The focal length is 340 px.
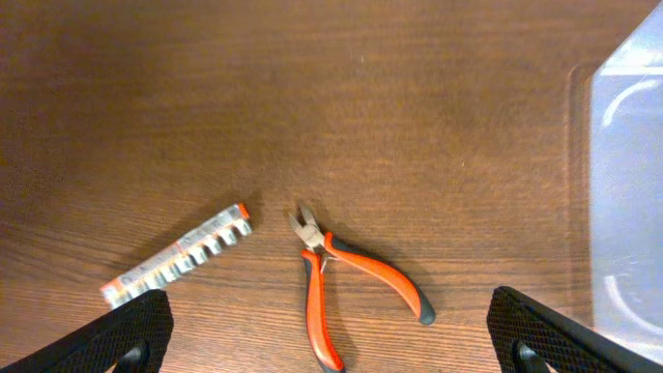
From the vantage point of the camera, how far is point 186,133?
269 mm

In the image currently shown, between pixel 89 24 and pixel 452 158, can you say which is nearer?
pixel 452 158

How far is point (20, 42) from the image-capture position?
13.05 inches

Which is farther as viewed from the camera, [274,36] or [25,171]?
[25,171]

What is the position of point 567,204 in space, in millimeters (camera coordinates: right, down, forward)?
(143, 10, 203)

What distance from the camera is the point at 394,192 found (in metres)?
0.226

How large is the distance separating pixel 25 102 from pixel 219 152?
0.217 m

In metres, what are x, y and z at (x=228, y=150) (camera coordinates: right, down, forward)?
(-0.080, -0.028, 0.258)

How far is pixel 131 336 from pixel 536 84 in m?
0.252

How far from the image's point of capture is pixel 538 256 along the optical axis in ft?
0.659

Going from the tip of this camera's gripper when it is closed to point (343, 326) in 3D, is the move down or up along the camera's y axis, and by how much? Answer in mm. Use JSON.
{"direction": "down", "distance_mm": 56}

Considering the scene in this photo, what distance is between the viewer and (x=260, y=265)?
0.236 meters

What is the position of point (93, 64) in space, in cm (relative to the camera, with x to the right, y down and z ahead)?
(-21.9, -11.3, 30.5)

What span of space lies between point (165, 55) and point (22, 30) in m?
0.176

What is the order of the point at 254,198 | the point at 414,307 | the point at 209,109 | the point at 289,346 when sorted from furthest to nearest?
the point at 209,109, the point at 254,198, the point at 289,346, the point at 414,307

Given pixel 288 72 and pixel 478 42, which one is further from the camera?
pixel 288 72

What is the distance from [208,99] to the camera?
0.890 feet

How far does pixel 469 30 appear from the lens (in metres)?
0.236

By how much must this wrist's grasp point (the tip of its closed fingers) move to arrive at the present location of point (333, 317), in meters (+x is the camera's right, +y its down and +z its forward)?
(0.001, 0.051, 0.124)

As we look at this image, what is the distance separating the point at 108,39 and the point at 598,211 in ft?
1.346

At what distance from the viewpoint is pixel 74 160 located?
28.9cm

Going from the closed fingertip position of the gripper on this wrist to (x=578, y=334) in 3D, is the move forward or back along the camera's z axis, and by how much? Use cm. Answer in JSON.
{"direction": "back", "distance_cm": 3.0}

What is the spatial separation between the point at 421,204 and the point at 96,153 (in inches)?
10.63

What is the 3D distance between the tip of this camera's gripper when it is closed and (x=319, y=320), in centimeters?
12.5

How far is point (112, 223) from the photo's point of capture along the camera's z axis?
26.8 centimetres

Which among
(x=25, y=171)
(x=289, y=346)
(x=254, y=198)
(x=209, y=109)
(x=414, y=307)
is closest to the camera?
(x=414, y=307)

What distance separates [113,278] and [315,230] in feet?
0.552
